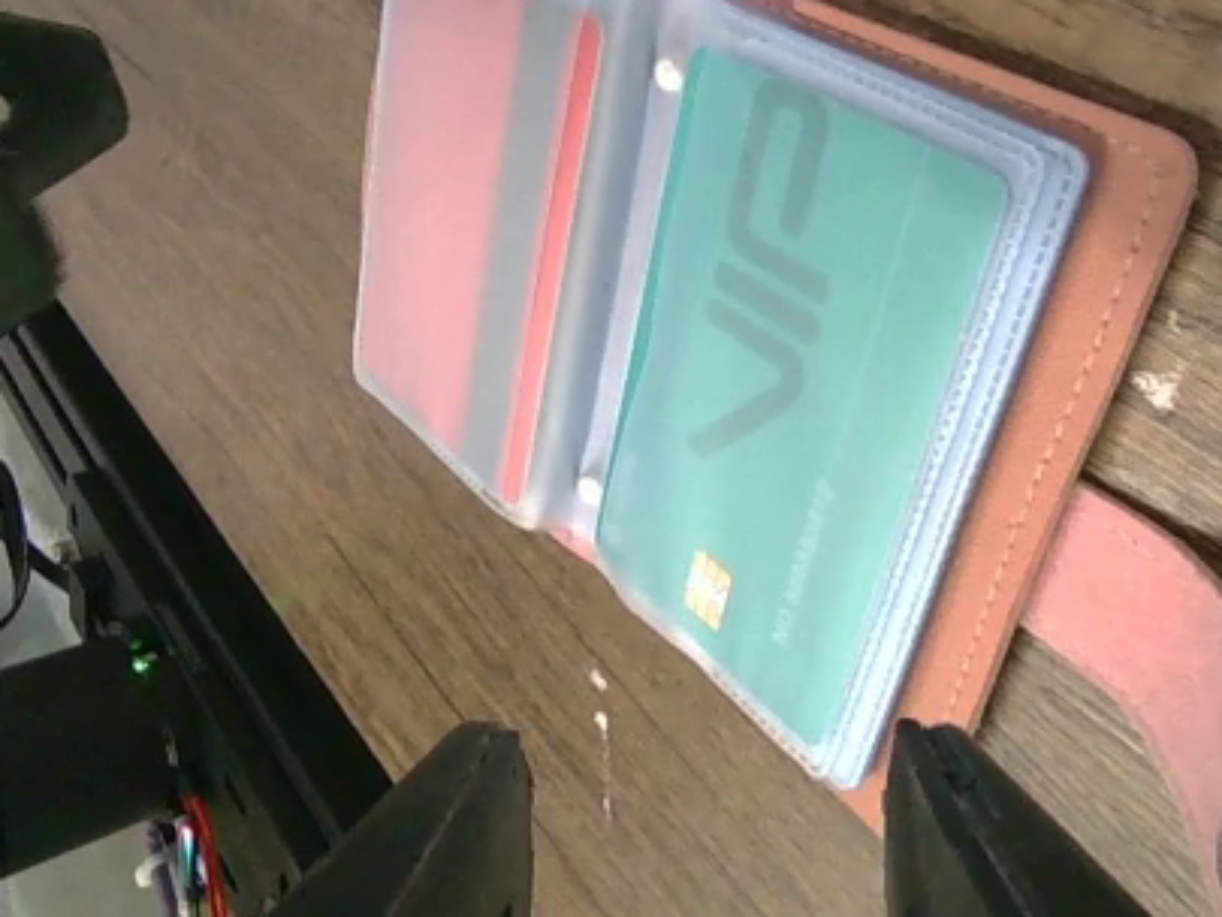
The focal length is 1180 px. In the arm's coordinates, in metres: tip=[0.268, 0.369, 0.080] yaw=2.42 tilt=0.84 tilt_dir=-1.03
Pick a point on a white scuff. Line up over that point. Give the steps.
White scuff: pixel (1160, 384)
Where the gripper would land: (1104, 587)
Gap right in the picture ≈ 0.004 m
Gap up in the picture ≈ 0.025 m
Picture right, in the arm's axes = (cos(yaw), sin(yaw)) = (cos(2.42), sin(2.42)) = (-0.751, 0.661)
Picture up, in the arm's axes = (-sin(yaw), cos(yaw)) = (-0.661, -0.751)
Move = gap right * picture right + gap up * picture up = 0.004 * (-0.751, 0.661) + 0.025 * (-0.661, -0.751) = (-0.020, -0.016) m
Target = tip + move = (0.268, 0.369) + (-0.020, -0.016) = (0.248, 0.353) m
Length of the move = sqrt((-0.020)^2 + (-0.016)^2) = 0.026 m
Lined up before moving (within 0.02 m)? 0.026 >= 0.02, so no
